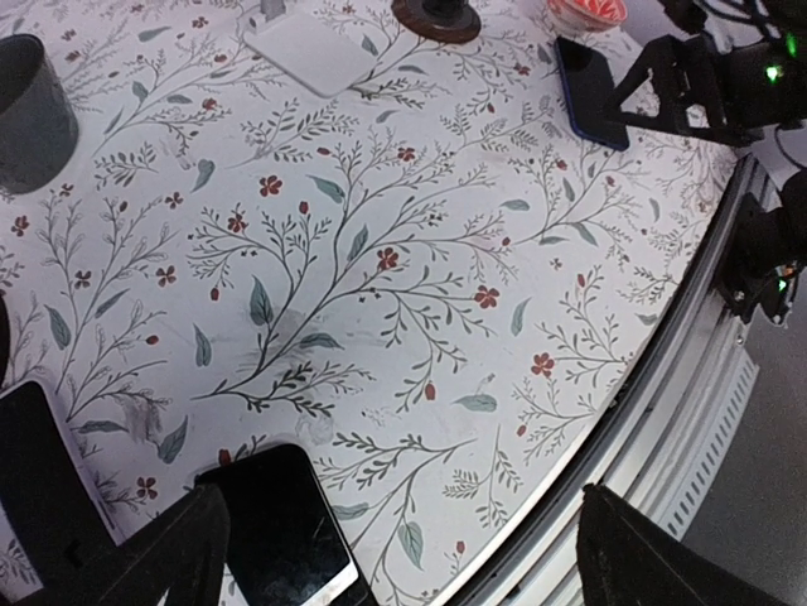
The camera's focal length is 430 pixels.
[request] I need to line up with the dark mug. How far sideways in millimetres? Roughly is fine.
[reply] 252 mm to the left
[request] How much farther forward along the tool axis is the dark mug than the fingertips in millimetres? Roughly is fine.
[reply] 168 mm
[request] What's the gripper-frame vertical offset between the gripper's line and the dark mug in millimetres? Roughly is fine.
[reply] 81 mm up
